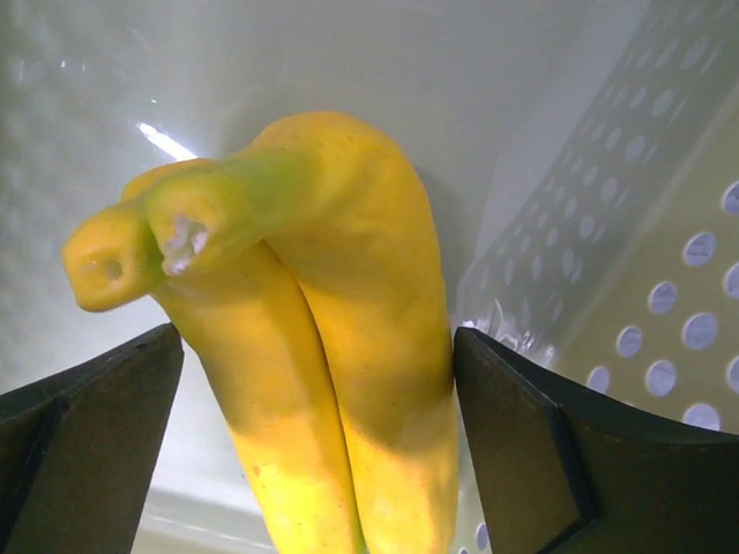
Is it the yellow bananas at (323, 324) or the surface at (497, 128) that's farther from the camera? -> the surface at (497, 128)
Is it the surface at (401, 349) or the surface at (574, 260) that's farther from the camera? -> the surface at (574, 260)
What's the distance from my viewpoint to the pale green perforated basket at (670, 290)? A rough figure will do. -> 14 centimetres
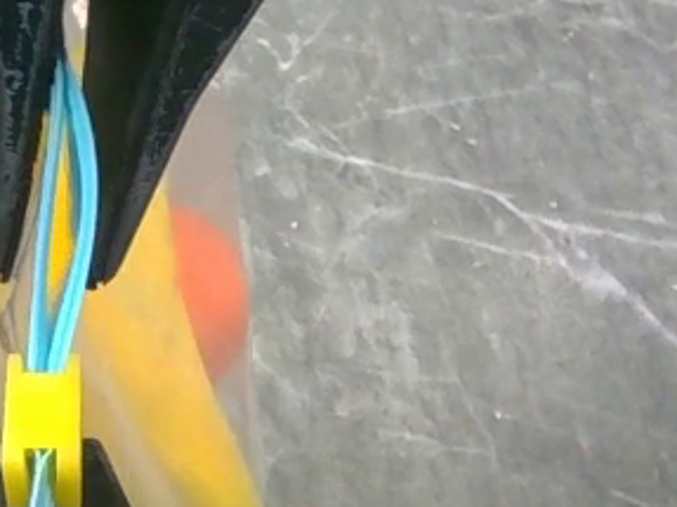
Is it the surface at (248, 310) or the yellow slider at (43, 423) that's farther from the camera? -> the surface at (248, 310)
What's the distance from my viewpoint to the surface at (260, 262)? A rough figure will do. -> 51 centimetres
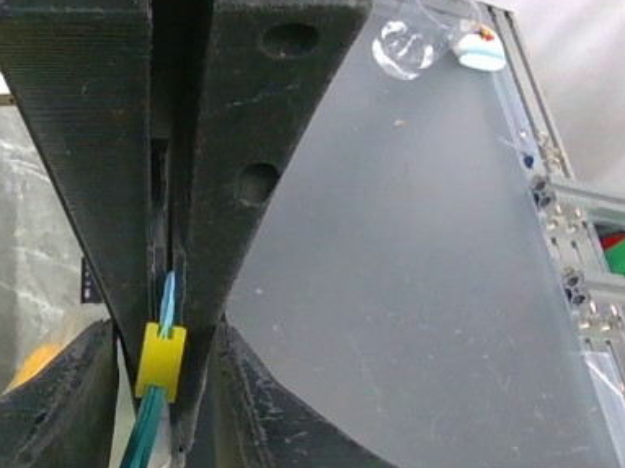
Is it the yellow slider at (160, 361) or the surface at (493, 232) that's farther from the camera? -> the surface at (493, 232)
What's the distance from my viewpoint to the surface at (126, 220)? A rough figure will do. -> 12 centimetres
